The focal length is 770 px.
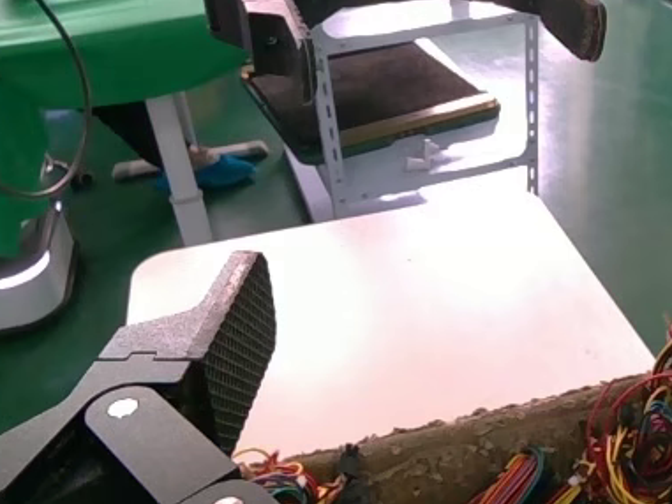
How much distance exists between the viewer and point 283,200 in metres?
2.59

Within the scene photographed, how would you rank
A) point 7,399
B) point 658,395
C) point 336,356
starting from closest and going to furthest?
point 658,395 → point 336,356 → point 7,399

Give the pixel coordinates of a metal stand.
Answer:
[328, 127]

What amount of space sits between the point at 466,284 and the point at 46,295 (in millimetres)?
1495

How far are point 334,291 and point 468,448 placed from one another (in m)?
0.57

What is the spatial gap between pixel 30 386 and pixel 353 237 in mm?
1239

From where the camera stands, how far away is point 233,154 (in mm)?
2734

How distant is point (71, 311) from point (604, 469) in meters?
2.04

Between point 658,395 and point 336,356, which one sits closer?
point 658,395

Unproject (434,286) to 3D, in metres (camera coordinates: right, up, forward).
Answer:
(0.129, -0.045, 0.994)

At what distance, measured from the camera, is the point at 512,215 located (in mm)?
1108

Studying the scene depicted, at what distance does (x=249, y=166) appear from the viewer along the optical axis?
272.7cm

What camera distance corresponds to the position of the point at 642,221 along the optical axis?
2182 mm

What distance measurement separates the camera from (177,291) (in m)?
1.08

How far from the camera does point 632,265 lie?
201.5 cm

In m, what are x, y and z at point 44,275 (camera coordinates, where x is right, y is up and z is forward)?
(-0.736, -0.059, 2.146)

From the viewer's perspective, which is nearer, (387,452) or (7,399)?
(387,452)

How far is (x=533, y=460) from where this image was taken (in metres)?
0.45
